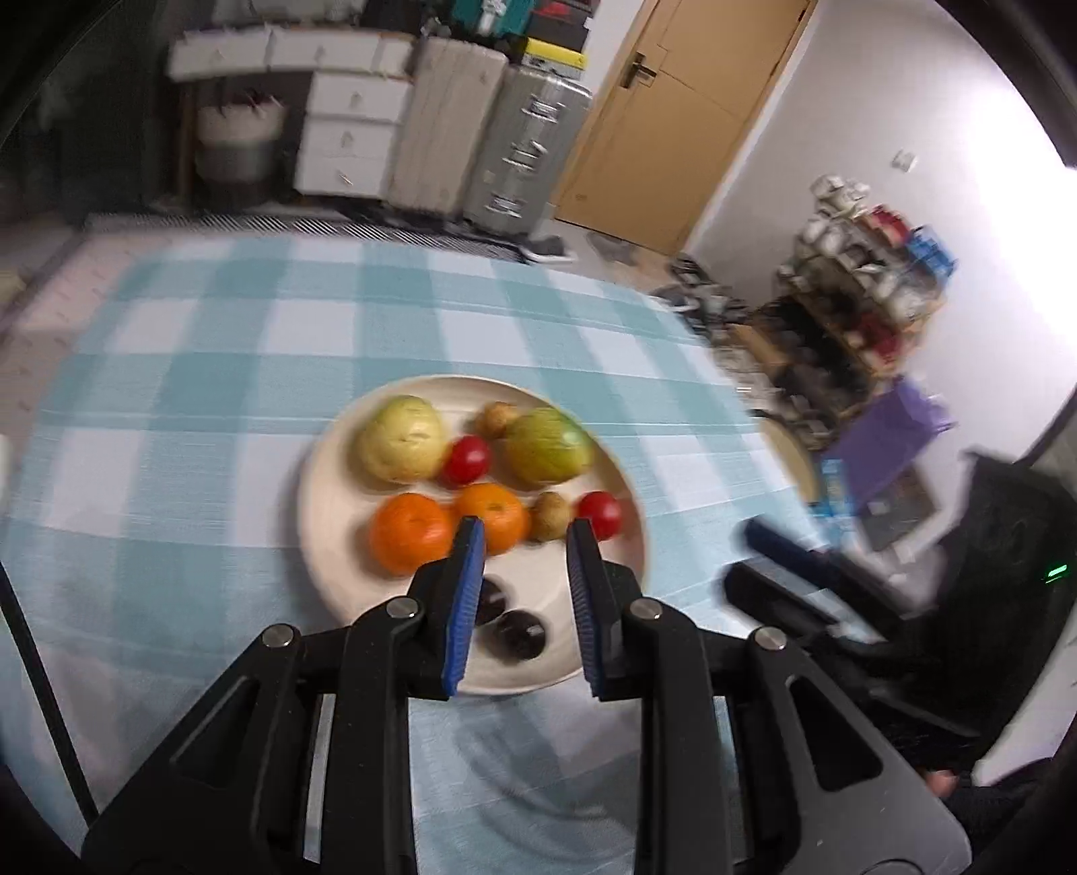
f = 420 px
Query: Suppose the picture is shown in a mirror. Does the cream plate at (338,503) then appear on the left?
Result: no
Query: Compared with panning left, does panning the camera right carry less or more chance of the cream plate at (338,503) blocking the middle of the view?
Result: less
